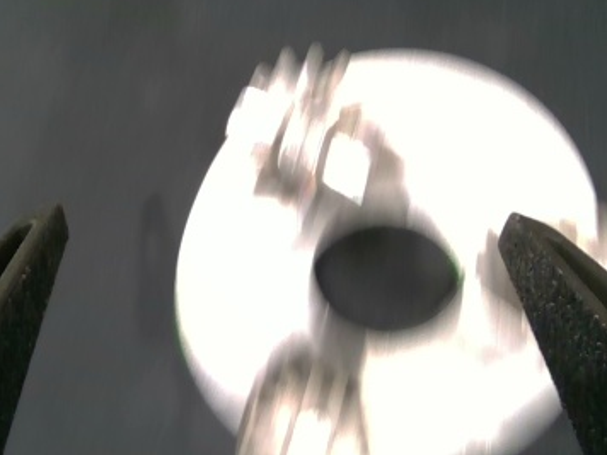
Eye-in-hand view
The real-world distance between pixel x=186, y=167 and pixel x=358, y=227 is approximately 0.062m.
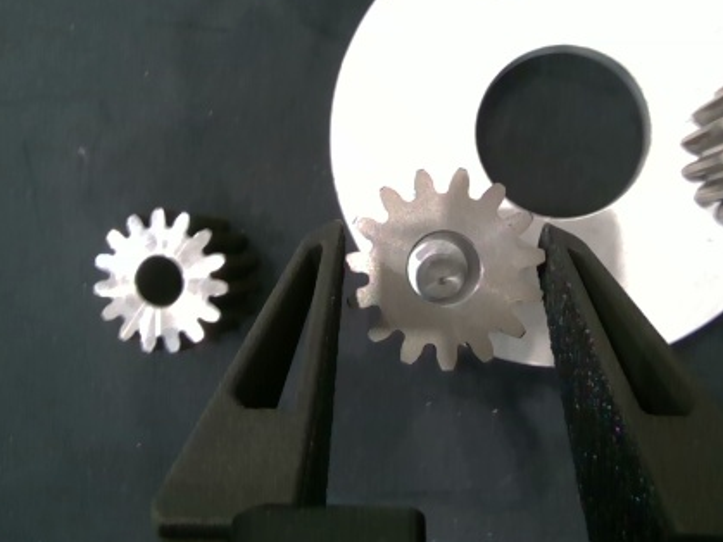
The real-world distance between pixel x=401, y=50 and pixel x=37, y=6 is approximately 0.129m.
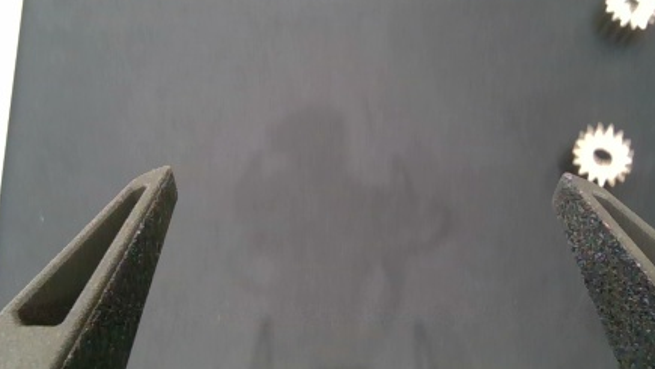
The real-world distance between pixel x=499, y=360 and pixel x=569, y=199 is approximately 0.253m.
